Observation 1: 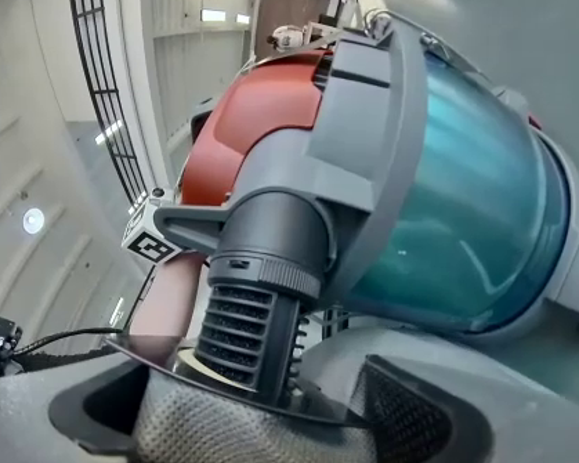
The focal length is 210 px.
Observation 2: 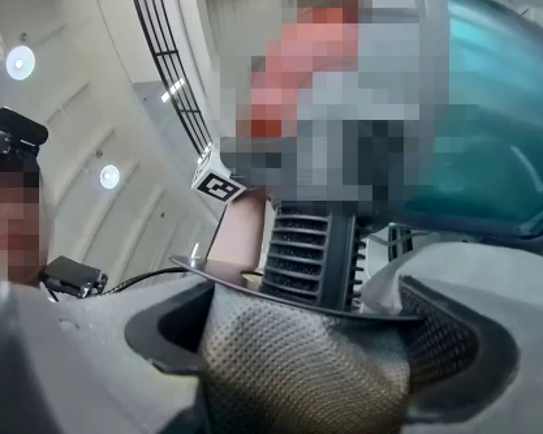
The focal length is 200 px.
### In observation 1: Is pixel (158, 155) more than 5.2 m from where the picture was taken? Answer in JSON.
{"value": false}

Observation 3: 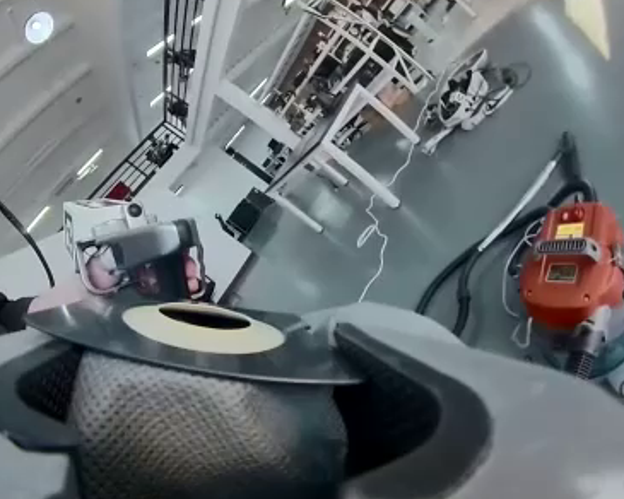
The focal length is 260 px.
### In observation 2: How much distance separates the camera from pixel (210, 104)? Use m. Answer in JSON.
{"value_m": 3.24}

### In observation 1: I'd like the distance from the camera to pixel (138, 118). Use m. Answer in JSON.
{"value_m": 2.48}

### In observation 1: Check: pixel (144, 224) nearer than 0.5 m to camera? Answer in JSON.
{"value": true}

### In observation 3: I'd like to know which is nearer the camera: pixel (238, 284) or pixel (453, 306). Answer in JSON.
{"value": "pixel (453, 306)"}

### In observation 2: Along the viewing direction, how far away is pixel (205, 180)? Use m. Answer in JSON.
{"value_m": 0.31}

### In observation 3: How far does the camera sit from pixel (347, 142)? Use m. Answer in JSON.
{"value_m": 4.04}

